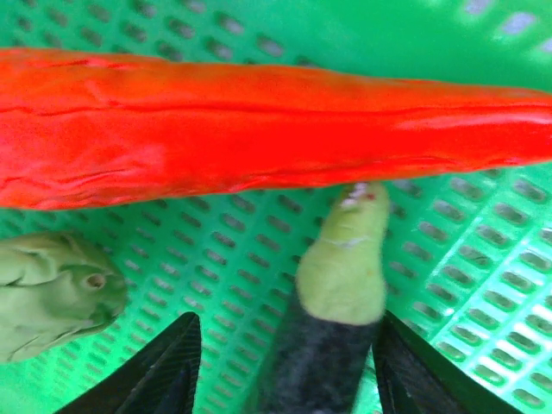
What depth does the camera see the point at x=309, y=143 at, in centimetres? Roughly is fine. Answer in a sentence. The camera is separated from the point at x=309, y=143 by 8 cm.
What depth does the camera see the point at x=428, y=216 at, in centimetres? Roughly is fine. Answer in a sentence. The camera is separated from the point at x=428, y=216 by 9 cm.
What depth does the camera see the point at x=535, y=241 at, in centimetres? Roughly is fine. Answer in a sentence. The camera is separated from the point at x=535, y=241 by 8 cm.
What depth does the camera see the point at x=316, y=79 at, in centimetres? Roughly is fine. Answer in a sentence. The camera is separated from the point at x=316, y=79 by 7 cm.
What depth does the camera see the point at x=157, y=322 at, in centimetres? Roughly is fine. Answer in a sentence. The camera is separated from the point at x=157, y=322 by 12 cm.
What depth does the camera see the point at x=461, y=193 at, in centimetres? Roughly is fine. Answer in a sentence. The camera is separated from the point at x=461, y=193 by 8 cm.
